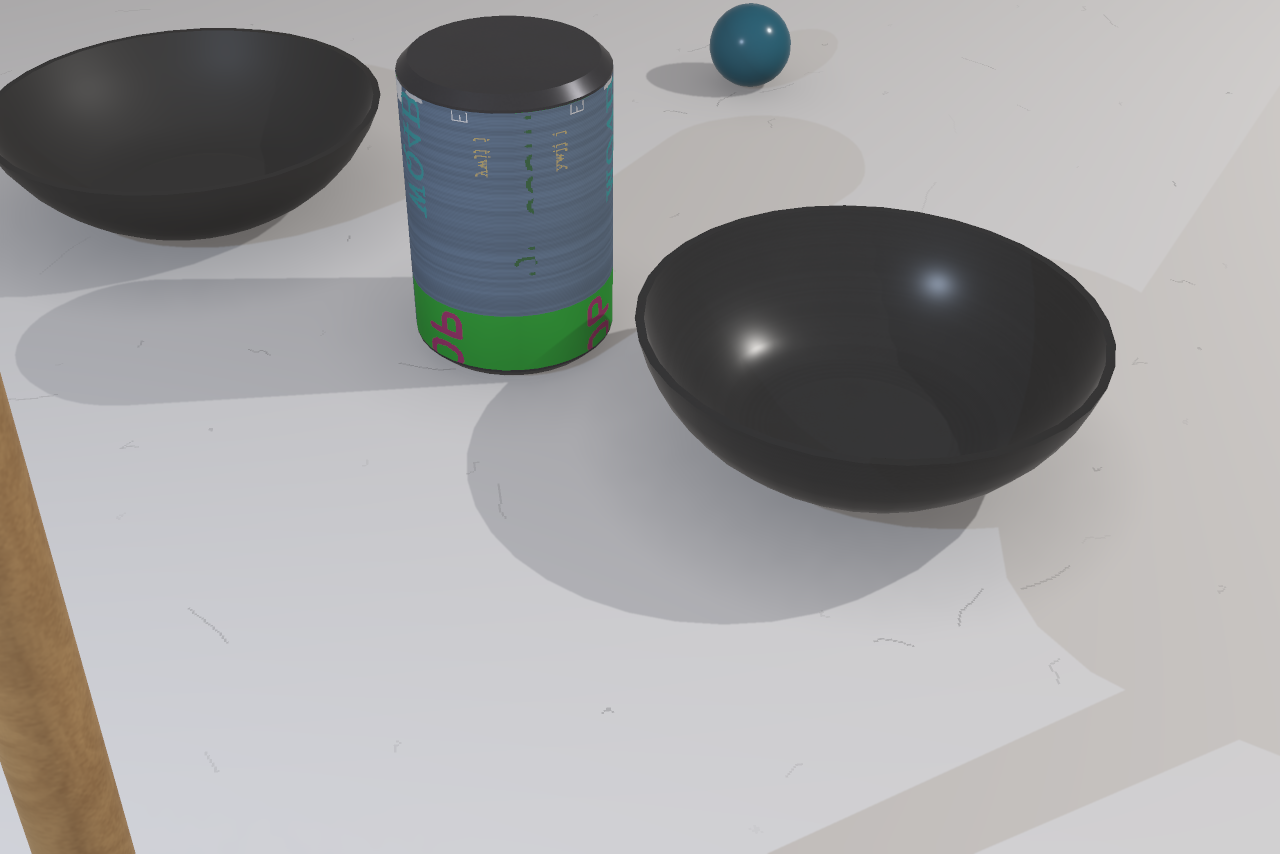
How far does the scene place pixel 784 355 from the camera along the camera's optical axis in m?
0.564

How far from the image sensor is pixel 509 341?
21.71 inches

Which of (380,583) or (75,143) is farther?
(75,143)

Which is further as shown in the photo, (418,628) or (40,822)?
(418,628)

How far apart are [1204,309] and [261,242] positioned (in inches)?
14.95

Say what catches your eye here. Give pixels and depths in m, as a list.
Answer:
- bowl (186,129): 0.703 m
- ball (750,45): 0.742 m

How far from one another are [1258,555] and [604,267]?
0.240 metres

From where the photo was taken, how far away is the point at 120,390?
1.818ft

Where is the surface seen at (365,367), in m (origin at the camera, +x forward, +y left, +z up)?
(0.568, 0.100, 0.022)

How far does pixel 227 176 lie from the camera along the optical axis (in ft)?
2.222

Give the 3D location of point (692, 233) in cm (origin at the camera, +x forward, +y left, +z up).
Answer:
(65.1, -2.2, 8.1)

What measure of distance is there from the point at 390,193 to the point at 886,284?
23.0cm

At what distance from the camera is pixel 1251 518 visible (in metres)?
0.505

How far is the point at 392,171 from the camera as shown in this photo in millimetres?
692

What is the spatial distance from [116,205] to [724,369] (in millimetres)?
239

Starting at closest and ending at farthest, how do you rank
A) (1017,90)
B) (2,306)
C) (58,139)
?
(2,306) → (58,139) → (1017,90)

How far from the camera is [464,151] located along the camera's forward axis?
20.04 inches

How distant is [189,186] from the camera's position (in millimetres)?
669
